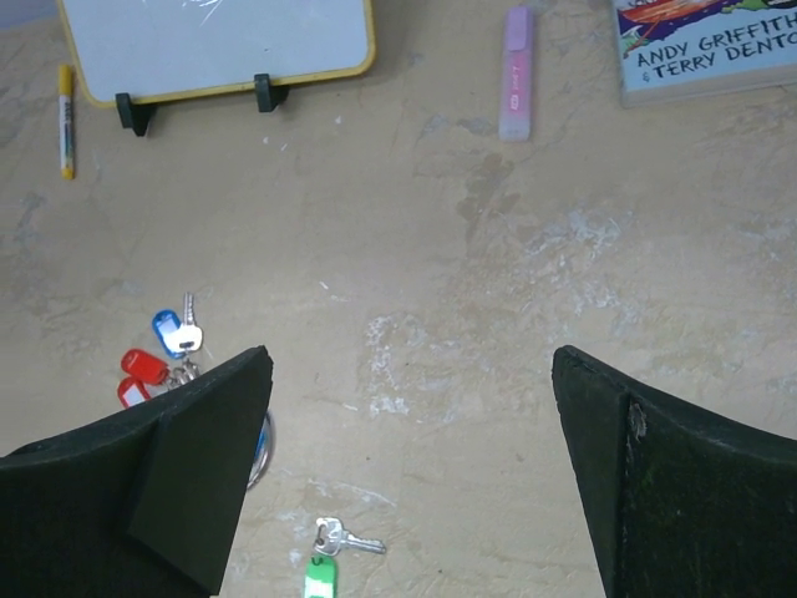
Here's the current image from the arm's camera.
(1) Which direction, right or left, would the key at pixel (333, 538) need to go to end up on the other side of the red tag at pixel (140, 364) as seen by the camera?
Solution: left
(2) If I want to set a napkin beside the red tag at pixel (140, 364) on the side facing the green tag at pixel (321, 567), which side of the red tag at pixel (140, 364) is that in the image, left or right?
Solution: right
